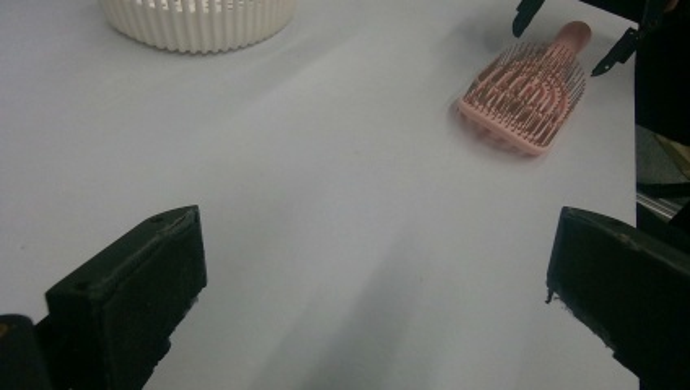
**Question:** How far from the camera would you say the spot at (542, 59) is (mm)?
**Answer:** 299

**Question:** How far from the camera would you say the spot at (528, 21) is (mm)?
**Answer:** 315

**Question:** How far from the camera would you say the spot at (516, 268) is (mm)?
**Answer:** 188

**Question:** How far from the camera would you say the spot at (231, 95) is (mm)?
**Answer:** 233

**Question:** How far from the camera would you say the spot at (655, 194) is (mm)?
**Answer:** 1432

